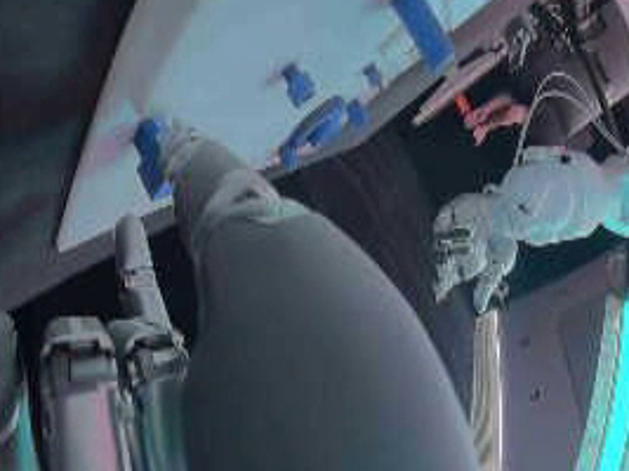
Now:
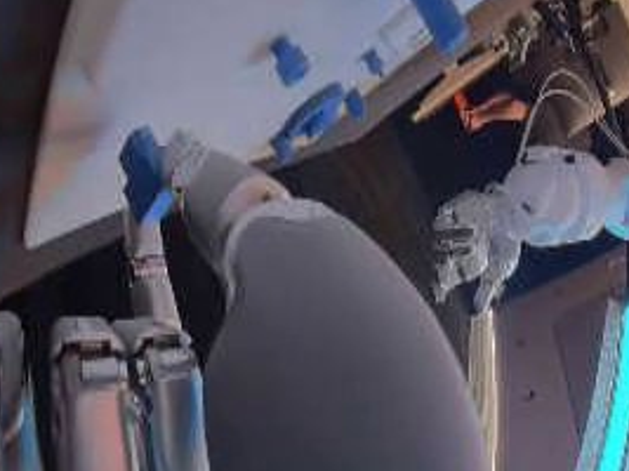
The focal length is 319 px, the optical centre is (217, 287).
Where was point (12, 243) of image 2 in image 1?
[44, 247]
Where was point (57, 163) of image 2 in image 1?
[94, 174]
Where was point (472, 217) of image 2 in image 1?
[470, 218]
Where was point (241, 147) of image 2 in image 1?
[251, 157]
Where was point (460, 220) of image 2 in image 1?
[459, 221]
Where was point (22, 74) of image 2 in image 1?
[72, 96]
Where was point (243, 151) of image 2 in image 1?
[252, 158]
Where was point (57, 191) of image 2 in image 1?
[91, 200]
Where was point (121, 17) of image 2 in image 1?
[165, 55]
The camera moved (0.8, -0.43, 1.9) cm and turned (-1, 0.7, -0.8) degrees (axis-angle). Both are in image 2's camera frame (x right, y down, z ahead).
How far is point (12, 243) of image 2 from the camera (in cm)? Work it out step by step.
Same point in image 1: (44, 247)
Lens distortion: too large to triangulate
Depth by eye ≈ 16.4 cm
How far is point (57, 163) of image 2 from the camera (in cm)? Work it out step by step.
Same point in image 1: (94, 174)
Lens distortion: too large to triangulate
Depth by eye ≈ 12.2 cm
